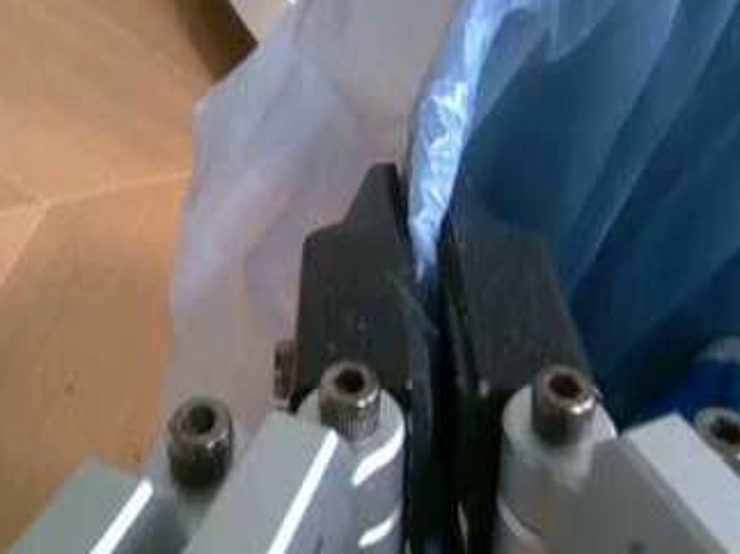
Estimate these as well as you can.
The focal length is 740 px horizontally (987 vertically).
**Question:** Is the bag seen at x=702, y=92 nearer the camera than the spot at pixel x=647, y=346, or is it the reverse? Tell me briefly.
**Answer:** The bag seen at x=702, y=92 sits closer.

**Question:** I want to know how far the spot at pixel x=353, y=156 is from the camera. [cm] Tell me briefly.
**Answer:** Estimated at 15.4 cm.

**Question:** Which is nearer to the camera, would you say: the spot at pixel x=676, y=241 or the spot at pixel x=381, y=17? Tell me briefly.
**Answer:** The spot at pixel x=381, y=17.

